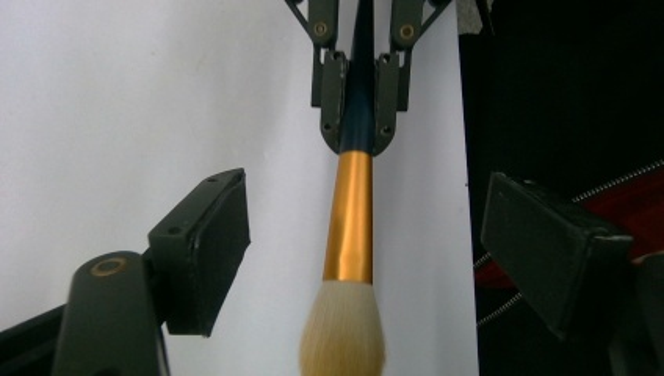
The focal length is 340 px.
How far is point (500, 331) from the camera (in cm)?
24.9
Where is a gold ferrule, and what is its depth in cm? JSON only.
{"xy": [350, 256], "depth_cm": 10.9}
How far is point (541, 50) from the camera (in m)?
0.261
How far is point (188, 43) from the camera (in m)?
0.247
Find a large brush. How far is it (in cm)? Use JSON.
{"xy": [342, 347], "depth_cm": 9.3}
